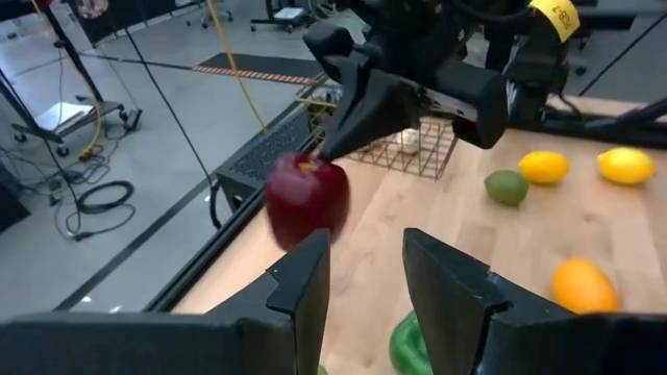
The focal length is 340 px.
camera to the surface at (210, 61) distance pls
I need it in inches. approximately 140.9 in
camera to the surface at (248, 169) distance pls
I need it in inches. approximately 43.7 in
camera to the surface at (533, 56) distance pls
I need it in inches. approximately 22.6 in
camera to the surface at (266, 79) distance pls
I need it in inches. approximately 121.4 in
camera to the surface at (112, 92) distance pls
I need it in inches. approximately 126.8 in
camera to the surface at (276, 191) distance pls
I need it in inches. approximately 9.8 in
